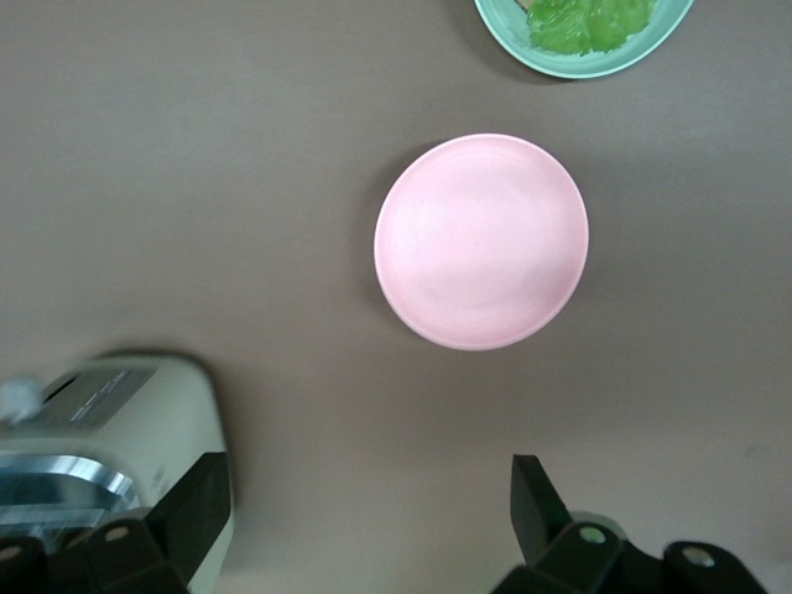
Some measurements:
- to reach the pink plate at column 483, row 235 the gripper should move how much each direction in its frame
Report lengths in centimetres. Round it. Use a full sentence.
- Measured from the fingertips in the gripper frame, the pink plate lies 9 cm to the right, 10 cm up and 30 cm forward.
